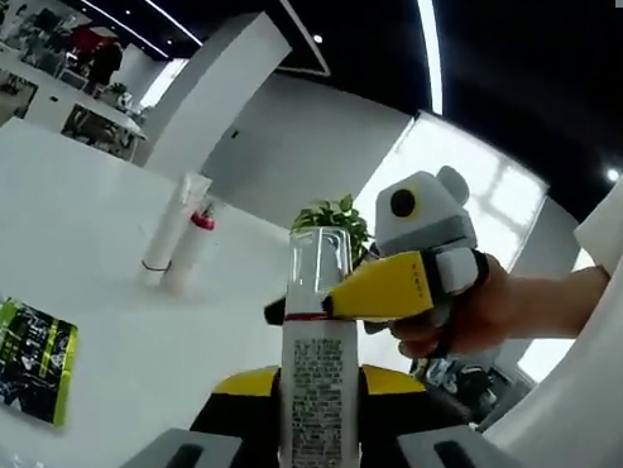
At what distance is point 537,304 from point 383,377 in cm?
19.5

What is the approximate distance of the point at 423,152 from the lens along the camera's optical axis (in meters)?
2.605

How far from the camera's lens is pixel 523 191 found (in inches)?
83.31

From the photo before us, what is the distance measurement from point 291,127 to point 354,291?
11.191 feet

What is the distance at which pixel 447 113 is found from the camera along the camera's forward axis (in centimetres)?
256.4

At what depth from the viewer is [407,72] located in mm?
2447

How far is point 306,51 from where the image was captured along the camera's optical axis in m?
2.857

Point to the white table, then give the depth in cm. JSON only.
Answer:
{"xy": [87, 216], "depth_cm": 36.7}

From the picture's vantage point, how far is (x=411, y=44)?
6.575ft

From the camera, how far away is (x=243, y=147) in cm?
338.9

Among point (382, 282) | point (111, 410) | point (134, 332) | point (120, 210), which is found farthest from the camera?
point (120, 210)

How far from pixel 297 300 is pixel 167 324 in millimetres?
286

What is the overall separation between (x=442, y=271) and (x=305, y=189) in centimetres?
289.7

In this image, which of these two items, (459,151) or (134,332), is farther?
(459,151)

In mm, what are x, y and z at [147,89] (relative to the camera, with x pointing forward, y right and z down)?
(4480, -3652, -3274)

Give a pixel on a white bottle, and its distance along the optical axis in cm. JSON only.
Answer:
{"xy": [317, 430], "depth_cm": 7.5}

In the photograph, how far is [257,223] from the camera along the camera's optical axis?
1.400 meters

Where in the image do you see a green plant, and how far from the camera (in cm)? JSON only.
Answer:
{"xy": [332, 216], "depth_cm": 122.6}

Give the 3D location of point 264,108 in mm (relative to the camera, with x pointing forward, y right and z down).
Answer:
(3425, -657, -1772)

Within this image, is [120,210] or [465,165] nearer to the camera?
[120,210]

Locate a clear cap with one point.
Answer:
(320, 261)
